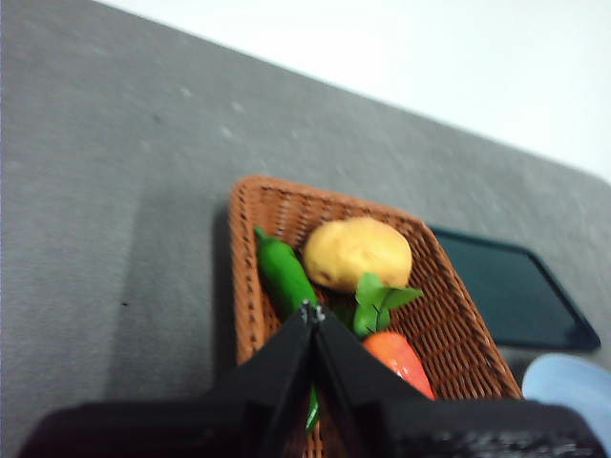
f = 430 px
claw tip to the green vegetable at pixel (284, 273) distance ... 7 in.
end effector tip to the potato at pixel (357, 251) distance ... 8 in.
fingertip plane to the carrot at pixel (400, 357) ... 5 in.
left-right and up-down from the tool axis to the carrot at pixel (400, 357) ... Right by 2 in, down by 4 in.
forward end effector travel left to the basket at pixel (249, 247) ... 6 in.
required lateral move for the basket at pixel (249, 247) ... Left.
